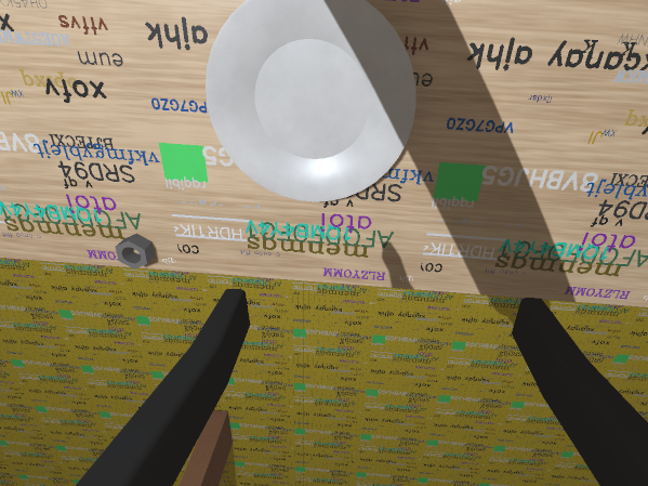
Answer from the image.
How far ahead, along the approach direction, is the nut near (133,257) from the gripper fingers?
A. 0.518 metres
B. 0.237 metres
B
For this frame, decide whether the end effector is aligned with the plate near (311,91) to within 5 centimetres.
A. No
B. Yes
A
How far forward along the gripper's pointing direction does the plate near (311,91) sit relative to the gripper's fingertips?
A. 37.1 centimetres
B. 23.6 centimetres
B
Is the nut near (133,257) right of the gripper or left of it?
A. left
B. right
A
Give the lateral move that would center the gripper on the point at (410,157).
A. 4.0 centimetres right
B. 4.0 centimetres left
A
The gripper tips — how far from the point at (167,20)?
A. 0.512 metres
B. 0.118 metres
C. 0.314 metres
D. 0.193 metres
C
